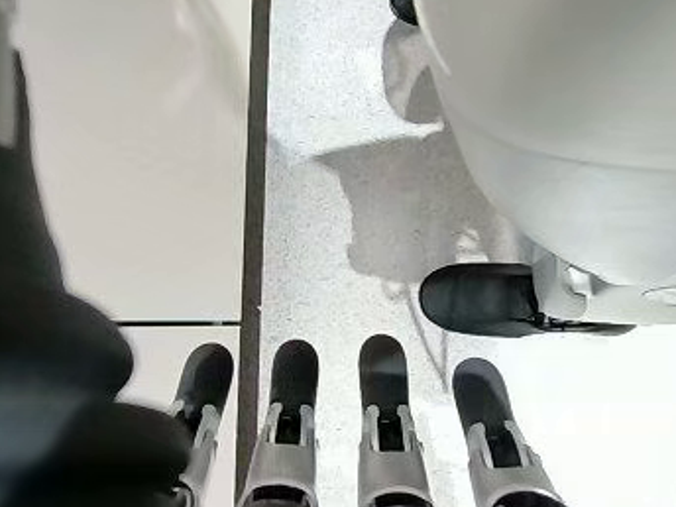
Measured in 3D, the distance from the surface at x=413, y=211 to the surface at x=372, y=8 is 219 mm.
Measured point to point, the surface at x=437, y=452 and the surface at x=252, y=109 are 381 mm apart.
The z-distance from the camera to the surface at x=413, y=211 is 593 mm.
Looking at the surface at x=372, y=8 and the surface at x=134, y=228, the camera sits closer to the surface at x=134, y=228.
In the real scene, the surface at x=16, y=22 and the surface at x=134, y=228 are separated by 141 mm, point to point.
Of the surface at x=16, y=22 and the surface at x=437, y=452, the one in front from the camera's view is the surface at x=16, y=22.
